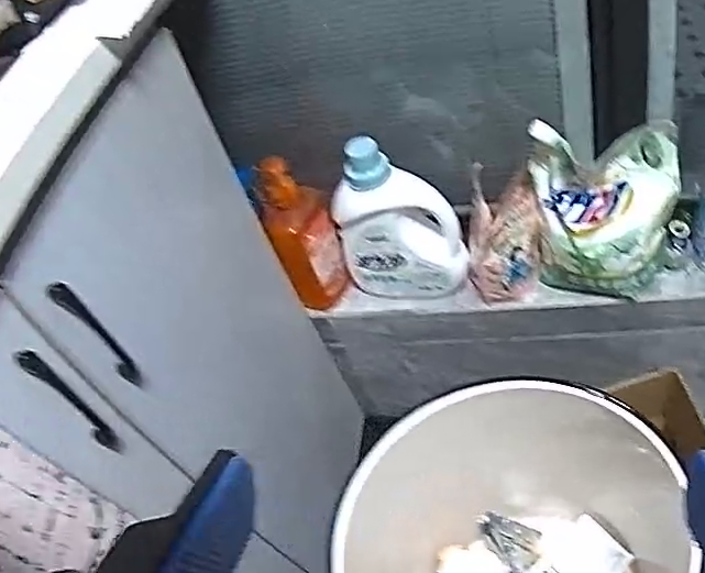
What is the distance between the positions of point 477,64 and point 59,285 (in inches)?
21.82

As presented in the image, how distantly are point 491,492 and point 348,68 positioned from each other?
540 mm

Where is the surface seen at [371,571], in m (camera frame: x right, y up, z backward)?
(0.008, -0.209, -0.467)

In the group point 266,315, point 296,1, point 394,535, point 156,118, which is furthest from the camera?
point 266,315

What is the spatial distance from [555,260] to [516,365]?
0.236 m

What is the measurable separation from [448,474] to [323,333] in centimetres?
53.5

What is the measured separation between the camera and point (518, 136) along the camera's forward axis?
0.864 metres

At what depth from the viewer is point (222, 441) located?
28.64 inches

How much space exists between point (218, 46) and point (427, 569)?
667mm

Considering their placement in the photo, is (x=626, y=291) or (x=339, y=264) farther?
(x=339, y=264)

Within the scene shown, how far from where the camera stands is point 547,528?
0.605 m

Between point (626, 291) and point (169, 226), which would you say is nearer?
point (169, 226)

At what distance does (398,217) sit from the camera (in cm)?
87.2

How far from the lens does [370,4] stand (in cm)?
75.2

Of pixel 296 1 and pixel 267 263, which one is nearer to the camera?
pixel 296 1

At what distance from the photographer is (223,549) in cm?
10.4

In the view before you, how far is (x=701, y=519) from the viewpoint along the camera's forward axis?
10.0cm

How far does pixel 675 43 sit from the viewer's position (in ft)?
2.301

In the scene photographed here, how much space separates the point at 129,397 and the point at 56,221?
170 millimetres

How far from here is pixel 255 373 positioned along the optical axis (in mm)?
813

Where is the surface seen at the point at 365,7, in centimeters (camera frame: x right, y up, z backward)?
(0.8, 33.0, -75.6)

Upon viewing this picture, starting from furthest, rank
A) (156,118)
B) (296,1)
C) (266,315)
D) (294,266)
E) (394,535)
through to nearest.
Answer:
(294,266) → (266,315) → (296,1) → (156,118) → (394,535)

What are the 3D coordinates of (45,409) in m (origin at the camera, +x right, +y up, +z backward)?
(-0.236, -0.092, -0.472)
